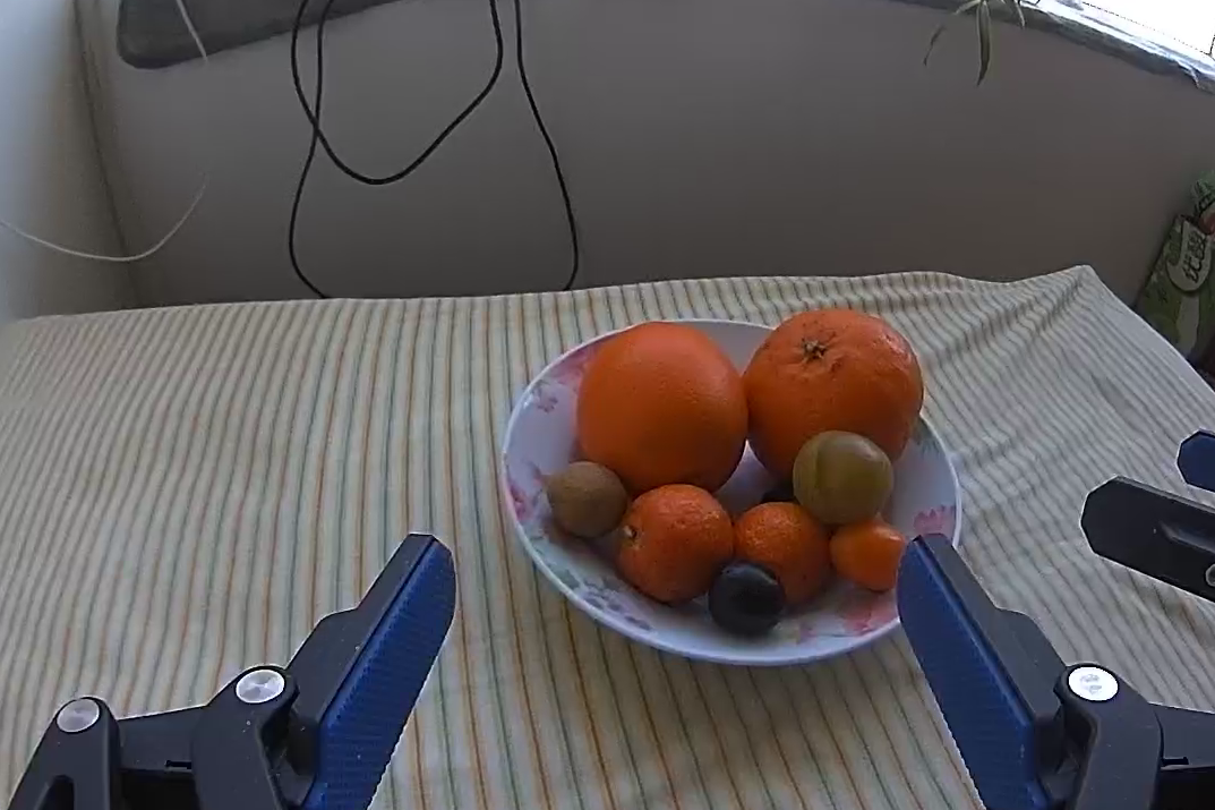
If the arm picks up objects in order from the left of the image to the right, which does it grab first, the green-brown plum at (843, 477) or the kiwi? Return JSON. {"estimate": "the kiwi"}
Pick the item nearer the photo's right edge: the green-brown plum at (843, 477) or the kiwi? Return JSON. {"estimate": "the green-brown plum"}
